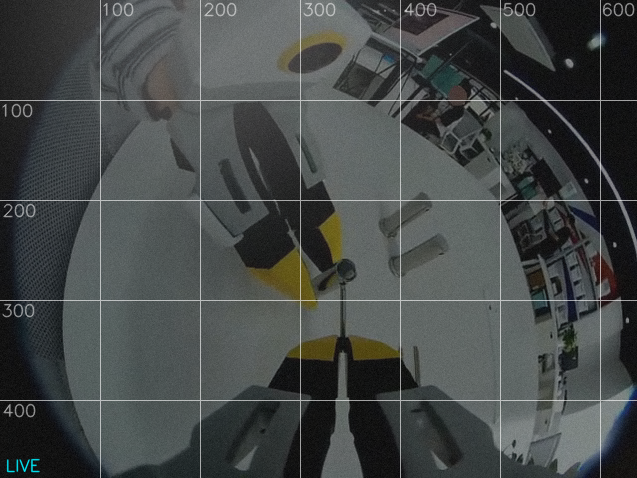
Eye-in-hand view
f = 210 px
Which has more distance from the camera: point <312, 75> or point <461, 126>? Farther: point <461, 126>
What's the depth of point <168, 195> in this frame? 13.6 cm.
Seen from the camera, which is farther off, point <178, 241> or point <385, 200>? My answer is point <385, 200>.
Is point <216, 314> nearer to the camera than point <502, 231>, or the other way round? Pretty sure it's point <216, 314>.
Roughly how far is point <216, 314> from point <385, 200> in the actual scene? Close to 23.4 cm.
